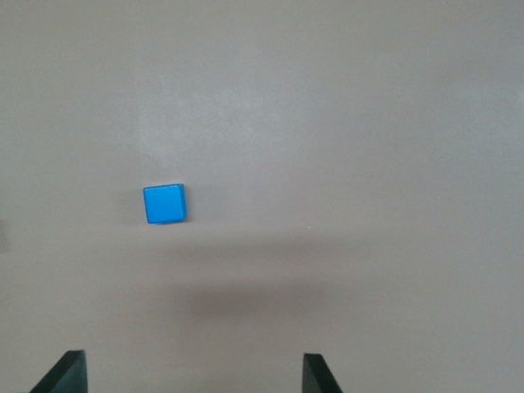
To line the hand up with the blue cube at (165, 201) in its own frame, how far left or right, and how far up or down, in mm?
Move the gripper 62 mm to the left and 55 mm up.
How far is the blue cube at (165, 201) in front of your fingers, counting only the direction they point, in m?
0.347 m or so.
